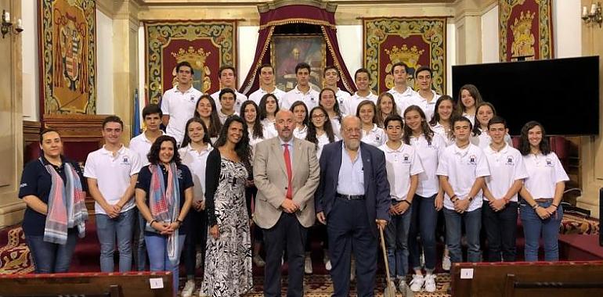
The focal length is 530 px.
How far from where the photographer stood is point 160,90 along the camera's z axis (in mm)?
9531

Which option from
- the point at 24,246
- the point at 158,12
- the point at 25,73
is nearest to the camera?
the point at 24,246

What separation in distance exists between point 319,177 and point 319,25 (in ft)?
17.1

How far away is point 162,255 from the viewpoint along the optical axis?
3896 millimetres

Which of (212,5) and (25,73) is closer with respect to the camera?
(25,73)

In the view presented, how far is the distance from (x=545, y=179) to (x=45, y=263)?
149 inches

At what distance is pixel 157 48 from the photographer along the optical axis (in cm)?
952

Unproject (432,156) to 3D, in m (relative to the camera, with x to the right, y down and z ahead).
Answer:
(1.10, 0.07, 4.43)

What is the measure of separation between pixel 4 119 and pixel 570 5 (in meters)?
6.26

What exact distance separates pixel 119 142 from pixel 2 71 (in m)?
2.08

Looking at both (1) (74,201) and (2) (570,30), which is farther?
(2) (570,30)

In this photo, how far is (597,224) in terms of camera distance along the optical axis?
5125mm

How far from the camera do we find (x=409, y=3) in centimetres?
961

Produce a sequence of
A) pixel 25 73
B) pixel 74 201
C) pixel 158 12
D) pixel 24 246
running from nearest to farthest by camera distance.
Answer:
pixel 74 201, pixel 24 246, pixel 25 73, pixel 158 12

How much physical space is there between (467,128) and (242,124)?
1.78m

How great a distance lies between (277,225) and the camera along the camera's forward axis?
3.99 metres

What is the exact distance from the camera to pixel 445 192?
429 cm

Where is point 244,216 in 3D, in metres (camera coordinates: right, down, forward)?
(-0.45, 0.54, 4.20)

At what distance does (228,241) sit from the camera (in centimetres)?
406

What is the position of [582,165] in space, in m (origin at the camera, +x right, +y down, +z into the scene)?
(3.08, 0.18, 5.81)

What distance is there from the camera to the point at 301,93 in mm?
5797

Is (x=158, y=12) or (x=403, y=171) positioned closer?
(x=403, y=171)

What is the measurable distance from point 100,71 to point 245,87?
2.35m
